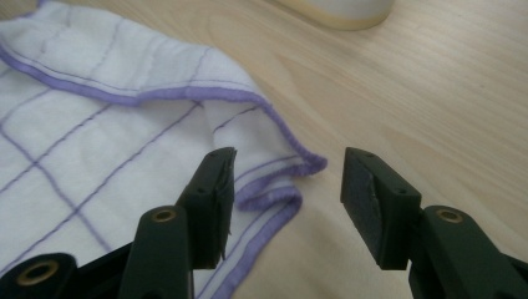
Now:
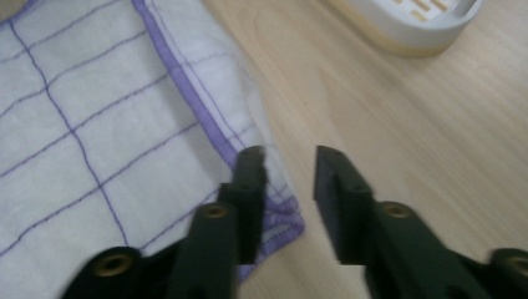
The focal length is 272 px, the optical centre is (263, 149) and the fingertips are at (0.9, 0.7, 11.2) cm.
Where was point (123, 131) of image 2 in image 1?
[93, 150]
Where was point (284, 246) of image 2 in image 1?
[285, 223]
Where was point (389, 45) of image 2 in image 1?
[335, 22]
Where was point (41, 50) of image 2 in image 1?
out of view
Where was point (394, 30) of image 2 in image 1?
[336, 7]
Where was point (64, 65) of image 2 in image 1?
[16, 100]
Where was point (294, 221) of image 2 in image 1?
[292, 194]
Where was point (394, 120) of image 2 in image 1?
[358, 84]
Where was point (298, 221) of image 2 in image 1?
[295, 193]
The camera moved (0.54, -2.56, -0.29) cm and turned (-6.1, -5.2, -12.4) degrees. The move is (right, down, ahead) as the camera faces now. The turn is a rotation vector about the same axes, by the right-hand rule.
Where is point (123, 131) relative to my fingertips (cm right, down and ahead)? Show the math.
Match in image 1: (93, 150)
Lens distortion: small
Corrected for the turn = (93, 150) rotated by (6.1, 5.2, 12.4) degrees = (130, 89)
Shift in y = 89 - 131 = -42 px
Pixels from centre = 89 - 149 = -60 px
Depth = (focal length · move down - pixels from centre · move ahead) / shift = (272 · (-2.56) - (-60) · (-0.29)) / (-42) = (-696.32 - 17.4) / (-42) = -713.72 / (-42) = 17.0 cm
Right of the camera = (x - centre x) · depth / focal length = (123 - 263) · 17.0 / 272 = -8.8 cm
Down from the camera = (y - centre y) · depth / focal length = (131 - 149) · 17.0 / 272 = -1.1 cm
Offset = (right, down, depth) - fingertips = (-8.8, -1.1, 17.0) - (0.9, 0.7, 11.2) = (-9.7, -1.8, 5.8) cm
Between the fingers? no
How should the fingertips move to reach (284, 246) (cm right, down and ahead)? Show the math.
Match in image 1: (285, 223)
Lens distortion: small
Corrected for the turn = (285, 223) rotated by (6.1, 5.2, 12.4) degrees = (296, 199)
Shift in y = 199 - 246 = -47 px
Pixels from centre = 199 - 149 = 50 px
Depth = (focal length · move down - pixels from centre · move ahead) / shift = (272 · (-2.56) - 50 · (-0.29)) / (-47) = (-696.32 - (-14.5)) / (-47) = -681.82 / (-47) = 14.5 cm
Right of the camera = (x - centre x) · depth / focal length = (284 - 263) · 14.5 / 272 = 1.1 cm
Down from the camera = (y - centre y) · depth / focal length = (246 - 149) · 14.5 / 272 = 5.2 cm
Offset = (right, down, depth) - fingertips = (1.1, 5.2, 14.5) - (0.9, 0.7, 11.2) = (0.2, 4.5, 3.3) cm
Between the fingers? no
